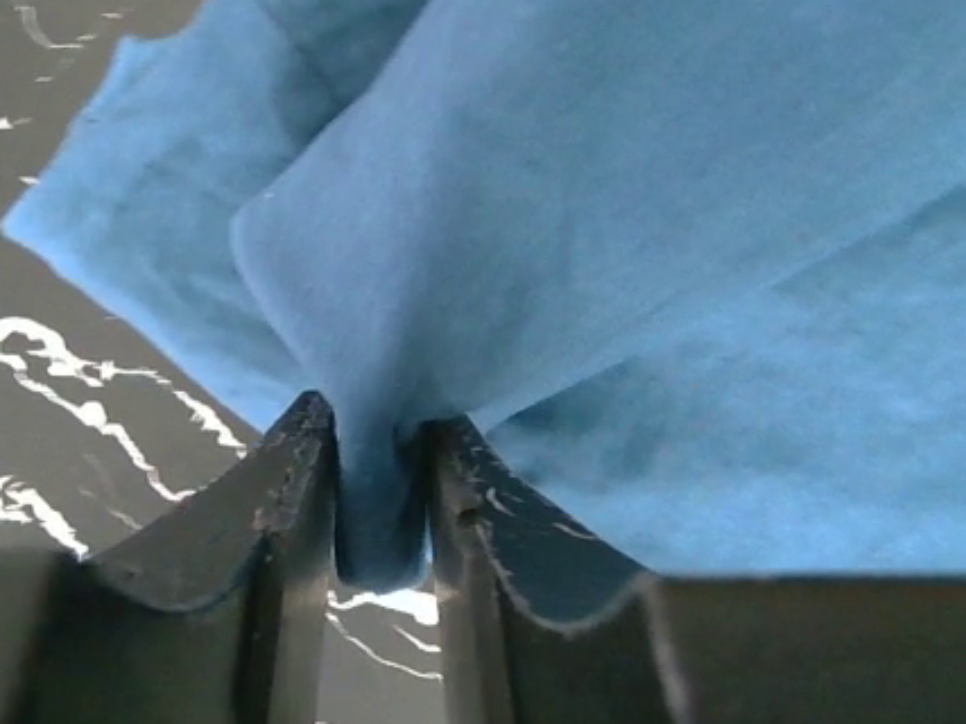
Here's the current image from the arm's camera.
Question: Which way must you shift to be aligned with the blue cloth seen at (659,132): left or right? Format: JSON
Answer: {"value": "right"}

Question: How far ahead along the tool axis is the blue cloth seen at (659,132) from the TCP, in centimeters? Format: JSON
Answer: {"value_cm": 3.7}

